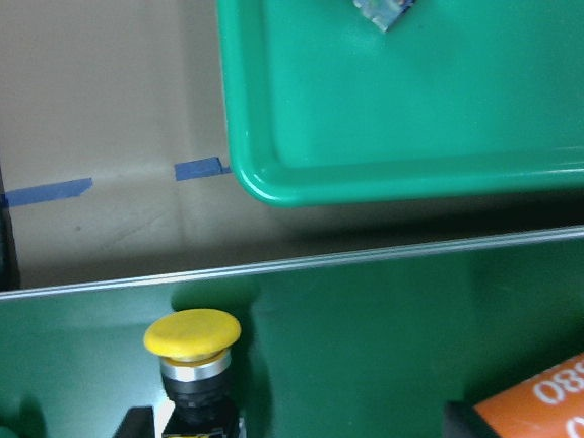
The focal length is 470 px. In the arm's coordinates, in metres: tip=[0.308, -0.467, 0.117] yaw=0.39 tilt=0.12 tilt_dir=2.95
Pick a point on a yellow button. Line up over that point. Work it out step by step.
Yellow button: pixel (188, 334)
Spot straight below the gripper: (299, 367)
Offset right in the image ~ -0.045 m
Offset up in the image ~ 0.020 m
Image right, in the arm's axes = (cos(yaw), sin(yaw)) = (cos(0.39), sin(0.39)) = (0.925, 0.380)
Image up, in the arm's axes = (-sin(yaw), cos(yaw)) = (-0.380, 0.925)
Move = offset right * image right + offset up * image up = -0.045 * (0.925, 0.380) + 0.020 * (-0.380, 0.925) = (-0.049, 0.001) m
Goal = tip + move = (0.308, -0.467) + (-0.049, 0.001) = (0.259, -0.466) m
Length of the move = sqrt((-0.049)**2 + 0.001**2) = 0.049 m
Lined up before moving (within 0.02 m)? 0.049 >= 0.02, so no
